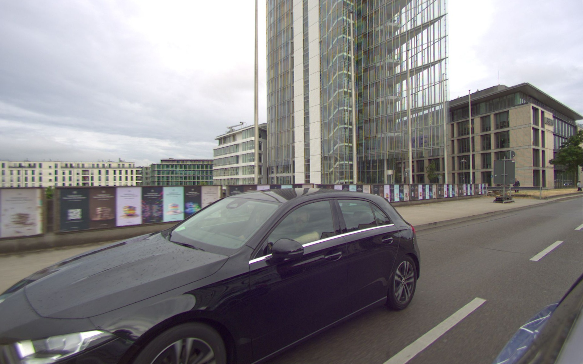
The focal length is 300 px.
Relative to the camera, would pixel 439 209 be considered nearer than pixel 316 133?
Yes

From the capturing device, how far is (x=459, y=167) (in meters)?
67.7

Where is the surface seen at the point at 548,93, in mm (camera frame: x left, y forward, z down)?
(-53429, 61642, -16688)

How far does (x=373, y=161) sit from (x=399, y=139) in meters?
7.15

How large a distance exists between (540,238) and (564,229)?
8.06 feet

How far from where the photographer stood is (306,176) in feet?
238

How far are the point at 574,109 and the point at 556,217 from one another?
89.7 metres

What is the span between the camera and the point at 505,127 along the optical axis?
2259 inches

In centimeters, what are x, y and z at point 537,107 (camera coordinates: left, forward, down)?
(-4556, 5488, -1248)

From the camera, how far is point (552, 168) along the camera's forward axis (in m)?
58.9

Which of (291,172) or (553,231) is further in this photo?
(291,172)

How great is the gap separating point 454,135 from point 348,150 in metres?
27.1

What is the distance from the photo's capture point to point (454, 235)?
328 inches

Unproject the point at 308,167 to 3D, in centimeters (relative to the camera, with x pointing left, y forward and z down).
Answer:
(-504, 7327, -246)

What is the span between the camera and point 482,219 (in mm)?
11680

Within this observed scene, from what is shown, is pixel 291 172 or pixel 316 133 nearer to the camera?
pixel 316 133

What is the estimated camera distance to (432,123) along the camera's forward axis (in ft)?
176

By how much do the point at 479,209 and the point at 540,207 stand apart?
635cm

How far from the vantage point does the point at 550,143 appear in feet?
192

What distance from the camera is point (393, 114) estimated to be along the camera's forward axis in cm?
6176

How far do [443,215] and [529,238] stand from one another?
3.74 metres

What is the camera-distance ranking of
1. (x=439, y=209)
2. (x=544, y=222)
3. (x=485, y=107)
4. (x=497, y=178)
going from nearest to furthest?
(x=544, y=222)
(x=439, y=209)
(x=497, y=178)
(x=485, y=107)

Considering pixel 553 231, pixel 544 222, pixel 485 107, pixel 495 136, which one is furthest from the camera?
pixel 485 107
